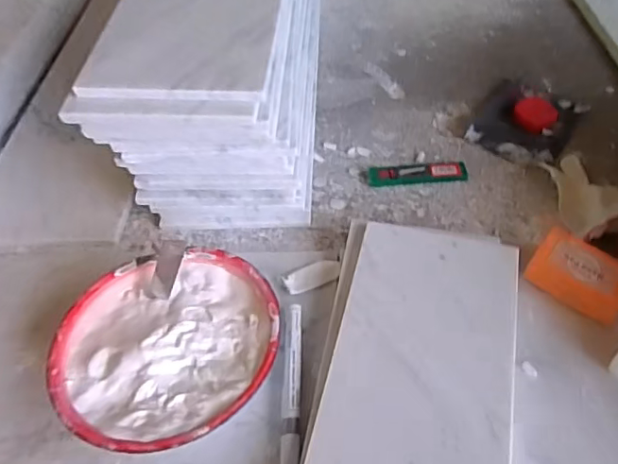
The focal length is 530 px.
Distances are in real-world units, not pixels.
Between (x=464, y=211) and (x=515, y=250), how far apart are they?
0.316 ft

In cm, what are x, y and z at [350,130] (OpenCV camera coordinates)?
(5.5, -12.9, 66.6)

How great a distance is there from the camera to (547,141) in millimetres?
633

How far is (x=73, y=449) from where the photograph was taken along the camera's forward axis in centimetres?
46.2

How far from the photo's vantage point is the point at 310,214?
58.6cm

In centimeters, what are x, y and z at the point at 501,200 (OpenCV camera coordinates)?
(22.4, -3.7, 58.1)

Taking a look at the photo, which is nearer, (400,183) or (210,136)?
(210,136)

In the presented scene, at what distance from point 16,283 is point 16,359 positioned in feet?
0.267

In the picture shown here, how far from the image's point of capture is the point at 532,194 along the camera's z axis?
0.581 m

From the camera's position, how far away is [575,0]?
0.813 meters

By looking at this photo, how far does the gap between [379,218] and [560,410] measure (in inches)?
10.43

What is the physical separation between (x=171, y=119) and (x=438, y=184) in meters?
0.297

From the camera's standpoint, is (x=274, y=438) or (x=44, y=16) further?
(x=44, y=16)

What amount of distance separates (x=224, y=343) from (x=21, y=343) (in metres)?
0.185

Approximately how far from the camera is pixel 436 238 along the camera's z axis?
1.679 feet

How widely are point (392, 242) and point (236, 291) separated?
0.492 ft

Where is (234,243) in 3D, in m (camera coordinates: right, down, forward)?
(-0.071, 0.010, 0.574)

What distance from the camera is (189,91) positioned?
46.8cm

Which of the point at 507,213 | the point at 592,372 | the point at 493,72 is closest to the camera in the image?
the point at 592,372

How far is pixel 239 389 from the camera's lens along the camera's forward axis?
42.5 cm

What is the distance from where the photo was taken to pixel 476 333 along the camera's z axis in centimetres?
44.7

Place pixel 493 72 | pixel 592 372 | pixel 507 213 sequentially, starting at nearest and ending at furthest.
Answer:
pixel 592 372 < pixel 507 213 < pixel 493 72

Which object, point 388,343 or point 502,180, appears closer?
point 388,343
